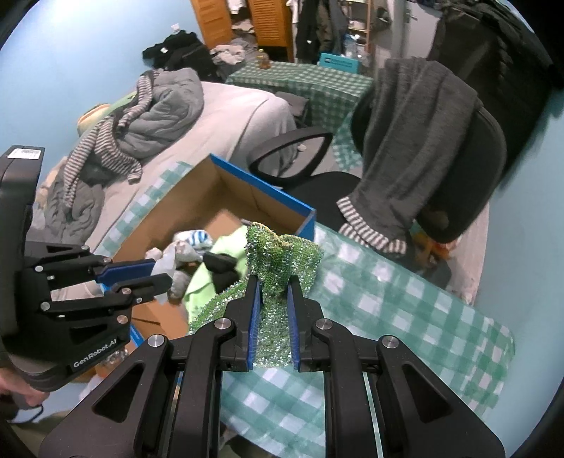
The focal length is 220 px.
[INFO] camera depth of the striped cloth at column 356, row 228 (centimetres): 60.3
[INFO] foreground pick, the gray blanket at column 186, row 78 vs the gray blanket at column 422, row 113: gray blanket at column 422, row 113
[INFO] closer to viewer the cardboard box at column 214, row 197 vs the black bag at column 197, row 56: cardboard box
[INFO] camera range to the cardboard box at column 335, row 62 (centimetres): 142.9
